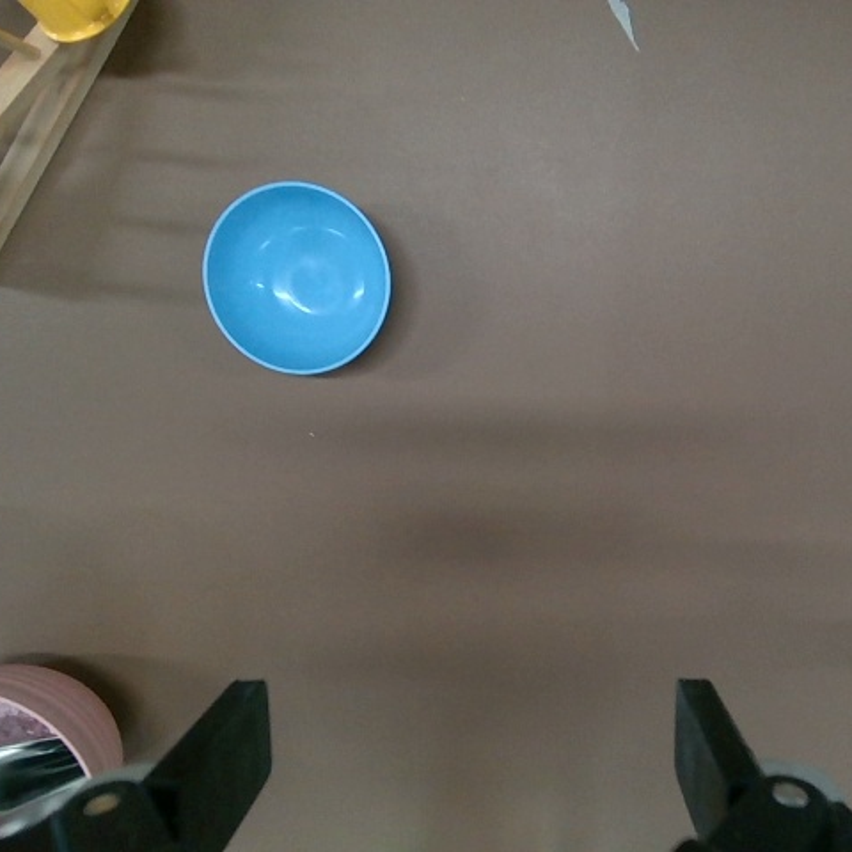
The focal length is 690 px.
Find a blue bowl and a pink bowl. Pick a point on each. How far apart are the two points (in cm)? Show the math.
Blue bowl: at (297, 274), depth ~ 53.2 cm
Pink bowl: at (38, 691), depth ~ 55.6 cm
Difference across the image ~ 40.0 cm
Depth difference = 55.6 - 53.2 = 2.4 cm
Straight-line distance = sqrt(difference across the image**2 + depth difference**2) = sqrt(40.0**2 + 2.4**2) = 40.1 cm
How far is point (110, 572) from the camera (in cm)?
59.8
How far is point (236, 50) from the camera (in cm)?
51.1
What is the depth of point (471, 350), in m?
0.553
